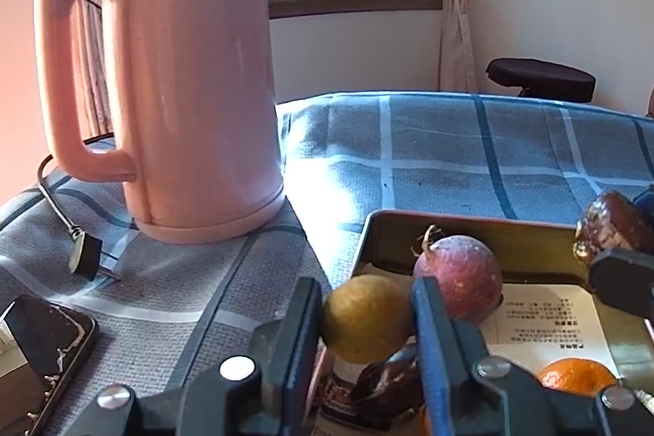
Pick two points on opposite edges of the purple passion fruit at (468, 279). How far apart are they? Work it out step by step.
Real size ≈ 4.8 cm
Edges: (415, 262), (502, 290)
Apparent size = √((502 - 415)² + (290 - 262)²) = 91 px
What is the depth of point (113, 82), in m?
0.24
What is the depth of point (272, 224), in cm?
31.7
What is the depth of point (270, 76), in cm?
32.5
